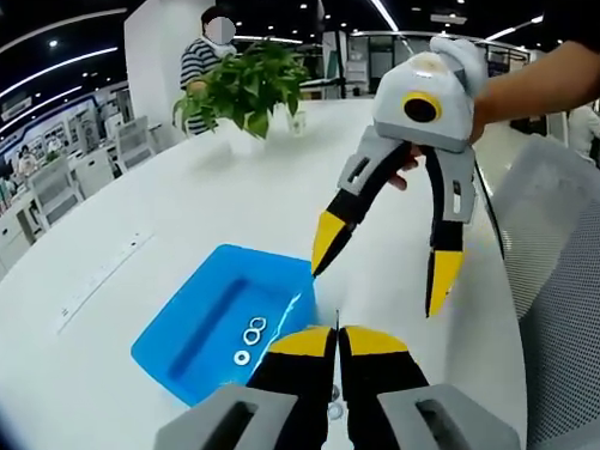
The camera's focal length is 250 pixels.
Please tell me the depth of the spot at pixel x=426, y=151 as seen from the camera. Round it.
around 0.18m

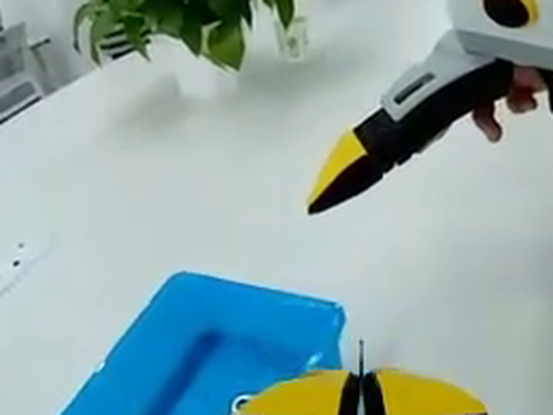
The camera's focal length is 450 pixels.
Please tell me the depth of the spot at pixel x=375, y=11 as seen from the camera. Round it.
around 1.21m

